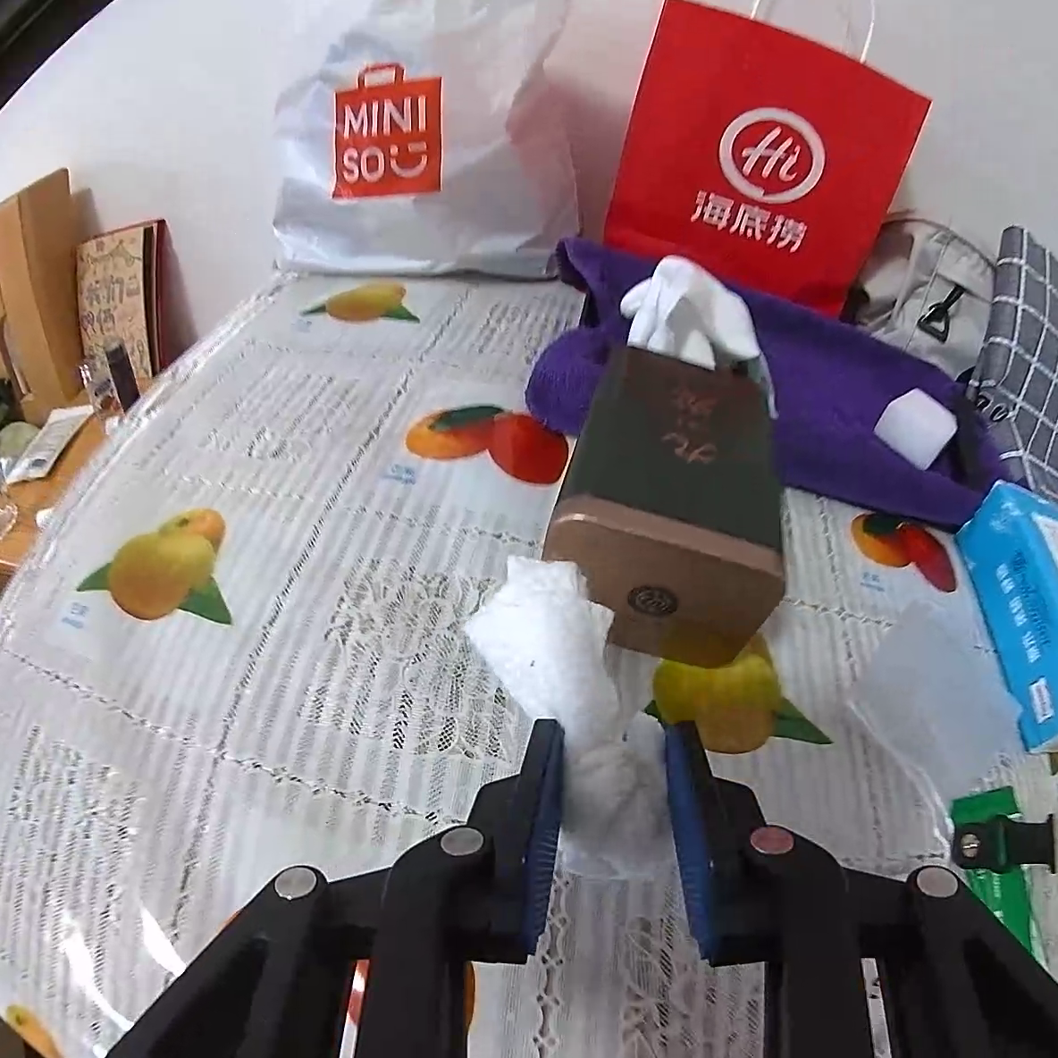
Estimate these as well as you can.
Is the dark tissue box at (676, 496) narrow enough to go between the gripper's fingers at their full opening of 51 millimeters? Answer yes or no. No
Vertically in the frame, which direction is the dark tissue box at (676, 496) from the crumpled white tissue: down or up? Up
